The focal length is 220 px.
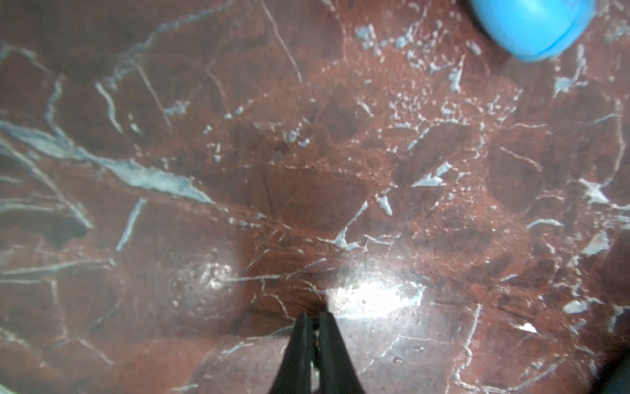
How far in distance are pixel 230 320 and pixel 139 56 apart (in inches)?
3.77

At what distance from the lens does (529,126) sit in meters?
0.089

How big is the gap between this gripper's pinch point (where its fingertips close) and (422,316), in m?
0.051

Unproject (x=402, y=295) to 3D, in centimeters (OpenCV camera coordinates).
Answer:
(4.0, 4.2, 10.0)

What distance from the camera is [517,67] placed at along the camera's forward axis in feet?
0.275

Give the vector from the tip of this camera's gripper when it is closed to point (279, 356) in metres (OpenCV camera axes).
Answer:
(-0.016, 0.017, 0.004)

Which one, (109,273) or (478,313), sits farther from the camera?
(478,313)

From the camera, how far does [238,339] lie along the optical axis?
9.5cm

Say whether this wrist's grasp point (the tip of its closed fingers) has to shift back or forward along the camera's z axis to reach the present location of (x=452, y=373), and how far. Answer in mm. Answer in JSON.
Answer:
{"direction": "forward", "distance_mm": 17}

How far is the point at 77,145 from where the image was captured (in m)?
0.074

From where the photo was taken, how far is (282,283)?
0.302 ft

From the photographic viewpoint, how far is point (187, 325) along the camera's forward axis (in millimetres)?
92

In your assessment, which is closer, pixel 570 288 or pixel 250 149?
pixel 250 149

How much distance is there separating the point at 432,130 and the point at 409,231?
0.039m

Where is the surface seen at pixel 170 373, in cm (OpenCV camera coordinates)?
(-6.3, 7.2, 9.5)

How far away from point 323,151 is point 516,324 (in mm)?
127

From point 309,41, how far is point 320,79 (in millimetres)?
12

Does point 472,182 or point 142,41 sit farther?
point 472,182

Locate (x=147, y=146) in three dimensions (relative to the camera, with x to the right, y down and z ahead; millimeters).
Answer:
(-58, -16, 76)

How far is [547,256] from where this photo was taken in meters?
0.104

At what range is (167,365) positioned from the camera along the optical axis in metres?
0.094

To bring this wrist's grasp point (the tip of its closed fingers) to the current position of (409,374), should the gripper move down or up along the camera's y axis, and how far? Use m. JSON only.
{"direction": "down", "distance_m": 0.032}

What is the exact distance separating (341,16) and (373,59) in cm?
1.7

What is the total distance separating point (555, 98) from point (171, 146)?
5.83 inches

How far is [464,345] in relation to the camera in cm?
11.0
